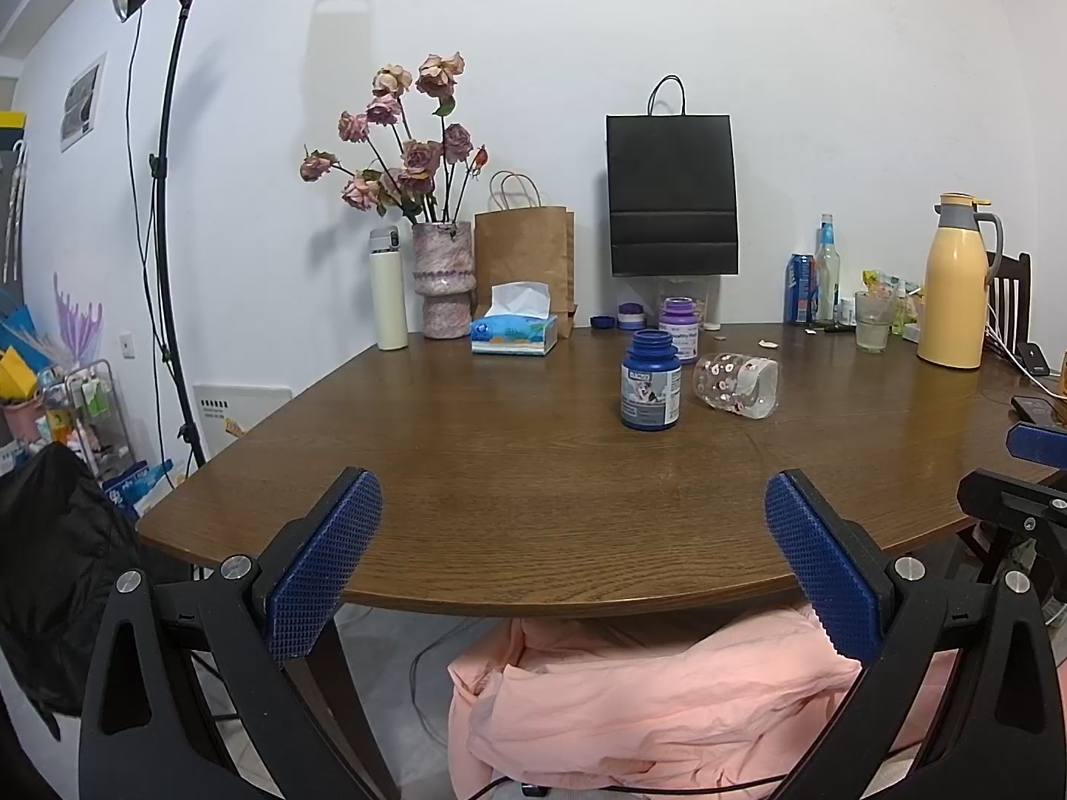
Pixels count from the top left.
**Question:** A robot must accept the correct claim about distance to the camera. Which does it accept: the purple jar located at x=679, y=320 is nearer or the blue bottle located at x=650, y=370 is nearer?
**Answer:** the blue bottle is nearer

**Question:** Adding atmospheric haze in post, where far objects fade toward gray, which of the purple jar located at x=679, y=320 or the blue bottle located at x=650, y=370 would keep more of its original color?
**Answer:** the blue bottle

